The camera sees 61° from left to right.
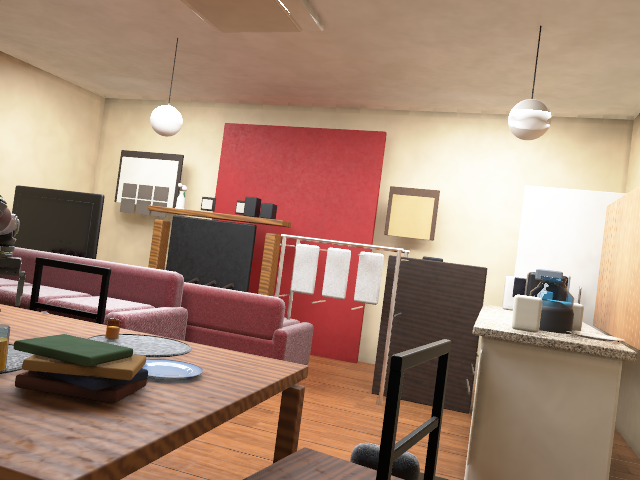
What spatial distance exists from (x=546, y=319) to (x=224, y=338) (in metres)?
2.685

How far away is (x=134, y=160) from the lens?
7.148 metres

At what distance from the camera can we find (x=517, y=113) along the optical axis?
12.108 feet

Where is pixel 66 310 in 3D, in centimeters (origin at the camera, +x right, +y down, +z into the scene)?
(-132.6, 36.9, 285.7)

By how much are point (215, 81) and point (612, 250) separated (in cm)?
436.9

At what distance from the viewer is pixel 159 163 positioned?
7.027m

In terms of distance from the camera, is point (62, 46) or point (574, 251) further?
point (62, 46)

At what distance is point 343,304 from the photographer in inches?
245.88

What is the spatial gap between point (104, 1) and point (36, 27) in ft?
4.117

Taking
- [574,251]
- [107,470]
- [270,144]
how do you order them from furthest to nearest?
[270,144], [574,251], [107,470]

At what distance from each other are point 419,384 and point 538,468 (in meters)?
1.816

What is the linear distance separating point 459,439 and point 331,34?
3.250 metres

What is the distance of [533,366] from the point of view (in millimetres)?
3001

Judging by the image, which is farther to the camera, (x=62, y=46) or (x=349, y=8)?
(x=62, y=46)

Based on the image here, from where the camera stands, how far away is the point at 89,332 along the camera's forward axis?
2.262 metres

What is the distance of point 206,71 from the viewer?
19.101 feet

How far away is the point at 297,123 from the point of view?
673.6 cm

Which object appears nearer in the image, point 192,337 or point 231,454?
point 231,454

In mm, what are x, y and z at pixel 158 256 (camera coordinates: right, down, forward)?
(-1867, 191, 6313)

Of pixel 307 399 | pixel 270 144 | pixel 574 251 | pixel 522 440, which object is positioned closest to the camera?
pixel 522 440

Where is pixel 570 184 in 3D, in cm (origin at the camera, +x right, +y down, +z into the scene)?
(263.3, -58.3, 574.0)

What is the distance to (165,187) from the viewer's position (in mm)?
6967

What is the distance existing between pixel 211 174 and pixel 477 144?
10.875 feet
